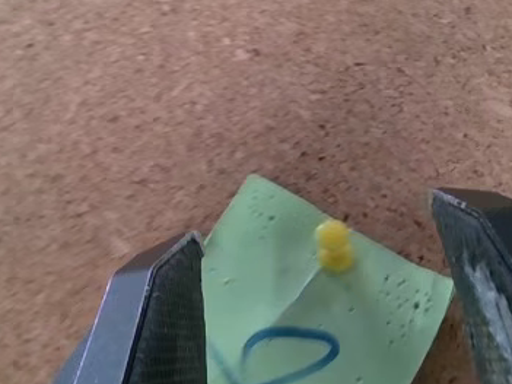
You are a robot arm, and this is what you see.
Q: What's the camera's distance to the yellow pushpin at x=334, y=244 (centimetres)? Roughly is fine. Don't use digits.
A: Thirteen centimetres
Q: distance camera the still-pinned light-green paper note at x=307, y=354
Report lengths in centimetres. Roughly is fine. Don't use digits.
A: Thirteen centimetres
